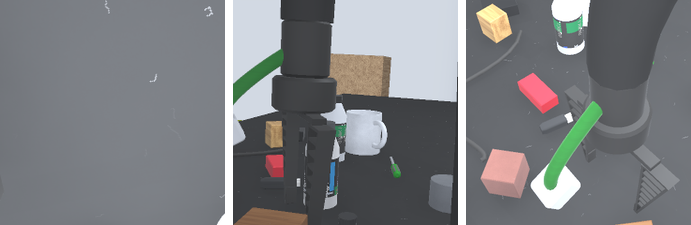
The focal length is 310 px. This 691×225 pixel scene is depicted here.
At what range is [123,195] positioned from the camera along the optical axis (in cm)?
13.0

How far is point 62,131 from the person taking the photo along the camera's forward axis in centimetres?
11.4

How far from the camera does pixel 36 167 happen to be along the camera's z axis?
123mm

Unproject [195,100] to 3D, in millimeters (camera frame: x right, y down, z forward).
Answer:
(29, -4, 108)

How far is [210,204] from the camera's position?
0.132 meters

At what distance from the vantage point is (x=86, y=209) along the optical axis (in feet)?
0.438

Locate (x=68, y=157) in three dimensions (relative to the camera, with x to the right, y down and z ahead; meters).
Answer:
(-0.017, 0.017, 0.120)

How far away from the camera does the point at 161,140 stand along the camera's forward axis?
11.6 centimetres

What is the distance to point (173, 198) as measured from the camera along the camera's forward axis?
0.427 ft

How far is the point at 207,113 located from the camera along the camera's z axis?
4.33 inches

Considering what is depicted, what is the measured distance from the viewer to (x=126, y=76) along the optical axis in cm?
10.3
